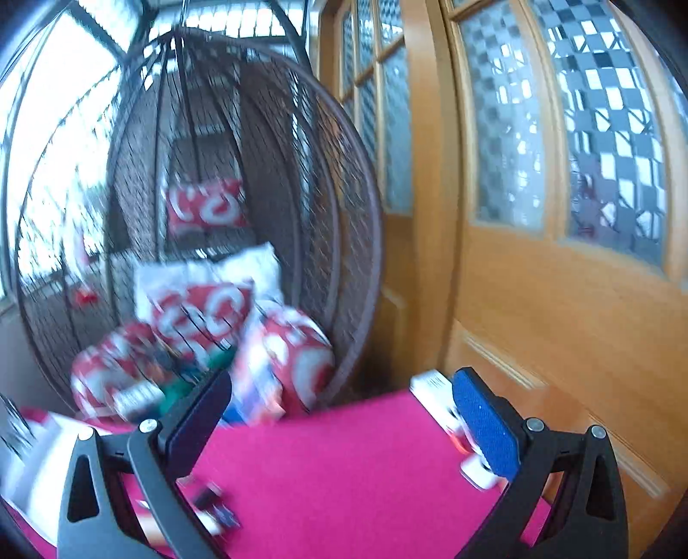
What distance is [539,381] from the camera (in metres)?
0.312

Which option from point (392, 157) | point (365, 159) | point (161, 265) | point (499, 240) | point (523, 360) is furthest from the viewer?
point (161, 265)

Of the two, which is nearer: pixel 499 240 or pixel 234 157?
pixel 499 240

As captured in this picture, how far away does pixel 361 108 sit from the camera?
28.84 inches

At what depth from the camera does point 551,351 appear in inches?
11.51

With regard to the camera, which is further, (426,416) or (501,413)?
(426,416)

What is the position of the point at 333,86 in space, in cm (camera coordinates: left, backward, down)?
(3.6, -93.1, -91.2)

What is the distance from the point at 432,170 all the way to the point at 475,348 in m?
0.354

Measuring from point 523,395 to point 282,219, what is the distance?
0.924 meters

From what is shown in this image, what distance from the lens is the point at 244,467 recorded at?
36.6 centimetres

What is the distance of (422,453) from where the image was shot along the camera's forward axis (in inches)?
15.42

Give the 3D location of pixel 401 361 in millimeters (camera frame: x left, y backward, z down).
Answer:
(-162, -683, 193)

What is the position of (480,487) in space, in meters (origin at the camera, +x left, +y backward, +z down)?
(-0.228, -0.298, 0.324)

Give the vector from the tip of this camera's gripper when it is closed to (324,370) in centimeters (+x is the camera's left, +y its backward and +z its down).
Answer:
(3.6, -38.9, 12.6)

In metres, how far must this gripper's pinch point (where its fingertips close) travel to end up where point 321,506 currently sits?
0.346

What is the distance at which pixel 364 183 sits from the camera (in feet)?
1.589

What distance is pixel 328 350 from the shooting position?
1.832 ft

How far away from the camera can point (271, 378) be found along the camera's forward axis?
492 millimetres

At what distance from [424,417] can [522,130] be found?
0.551 metres

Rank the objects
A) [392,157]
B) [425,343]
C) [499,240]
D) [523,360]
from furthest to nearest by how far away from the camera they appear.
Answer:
[392,157] > [425,343] > [499,240] > [523,360]

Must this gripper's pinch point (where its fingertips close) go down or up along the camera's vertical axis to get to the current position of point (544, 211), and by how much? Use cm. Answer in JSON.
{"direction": "up", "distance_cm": 15.0}

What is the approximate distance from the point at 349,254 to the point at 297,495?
53.7 cm

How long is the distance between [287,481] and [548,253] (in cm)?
53.7

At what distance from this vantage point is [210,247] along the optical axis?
964mm

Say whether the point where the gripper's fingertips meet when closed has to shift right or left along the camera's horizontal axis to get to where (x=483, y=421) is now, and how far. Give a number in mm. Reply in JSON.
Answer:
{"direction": "right", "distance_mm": 51}

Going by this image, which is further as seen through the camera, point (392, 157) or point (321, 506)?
point (392, 157)

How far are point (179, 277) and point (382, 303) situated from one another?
2.403ft
